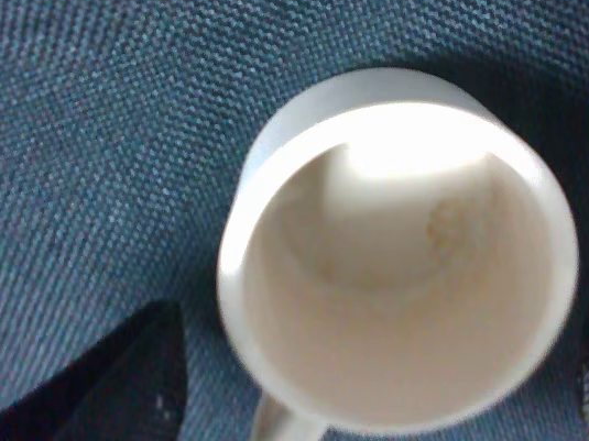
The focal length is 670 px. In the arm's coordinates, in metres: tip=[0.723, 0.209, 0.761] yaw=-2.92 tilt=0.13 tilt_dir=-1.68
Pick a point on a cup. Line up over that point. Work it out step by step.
Cup: pixel (396, 255)
Going straight down, the gripper lands at: (376, 343)
Offset right in the picture ≈ 0.005 m
Offset up in the picture ≈ 0.012 m
Picture right, in the arm's axes = (cos(yaw), sin(yaw)) = (cos(-2.92), sin(-2.92)) = (-0.976, -0.220)
Picture up, in the arm's axes = (-sin(yaw), cos(yaw)) = (0.220, -0.976)
Move = offset right × picture right + offset up × picture up = 0.005 × (-0.976, -0.220) + 0.012 × (0.220, -0.976) = (-0.002, -0.013) m
New position = tip + move = (0.723, 0.209) + (-0.002, -0.013) = (0.721, 0.196) m
Distance to move = √((-0.002)² + (-0.013)²) = 0.013 m
Lined up already (within 0.02 m)? 0.013 < 0.02, so yes
